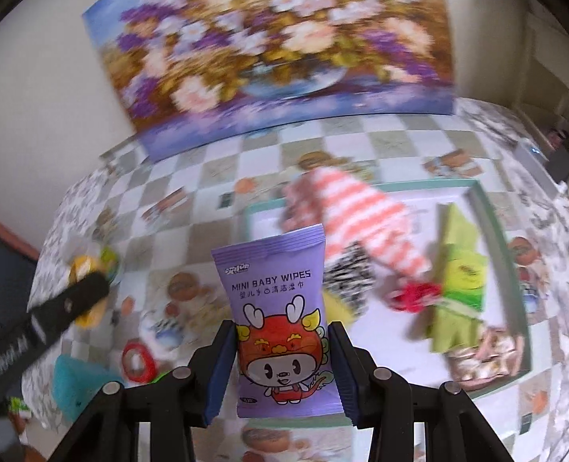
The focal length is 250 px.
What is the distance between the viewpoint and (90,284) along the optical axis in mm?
109

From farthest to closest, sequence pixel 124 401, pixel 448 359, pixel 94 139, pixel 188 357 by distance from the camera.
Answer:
1. pixel 94 139
2. pixel 188 357
3. pixel 448 359
4. pixel 124 401

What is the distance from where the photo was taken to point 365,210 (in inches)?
8.81

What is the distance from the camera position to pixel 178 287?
11.22 inches

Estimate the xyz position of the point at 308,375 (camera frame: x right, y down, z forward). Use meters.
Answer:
(0.012, 0.066, 0.099)

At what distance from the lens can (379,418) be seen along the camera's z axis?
0.054 m

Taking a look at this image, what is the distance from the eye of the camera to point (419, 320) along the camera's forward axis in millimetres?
201

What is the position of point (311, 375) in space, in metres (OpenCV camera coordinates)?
(0.013, 0.067, 0.099)

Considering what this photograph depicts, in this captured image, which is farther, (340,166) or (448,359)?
(340,166)

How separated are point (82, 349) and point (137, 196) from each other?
29.9 centimetres

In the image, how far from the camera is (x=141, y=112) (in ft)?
1.189

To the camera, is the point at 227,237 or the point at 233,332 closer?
the point at 233,332

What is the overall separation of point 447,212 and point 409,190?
52mm

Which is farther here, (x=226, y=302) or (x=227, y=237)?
(x=227, y=237)

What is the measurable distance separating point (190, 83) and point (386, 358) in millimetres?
466

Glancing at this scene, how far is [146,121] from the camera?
1.237ft

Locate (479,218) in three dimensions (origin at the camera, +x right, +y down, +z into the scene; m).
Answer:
(0.238, -0.024, 0.231)

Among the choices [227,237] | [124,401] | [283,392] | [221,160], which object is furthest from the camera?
[221,160]

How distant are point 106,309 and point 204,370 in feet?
1.134

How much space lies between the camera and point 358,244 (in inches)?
8.90

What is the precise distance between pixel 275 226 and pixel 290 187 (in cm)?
5.1

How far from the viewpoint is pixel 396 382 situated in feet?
0.208

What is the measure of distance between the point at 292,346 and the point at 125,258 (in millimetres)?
351
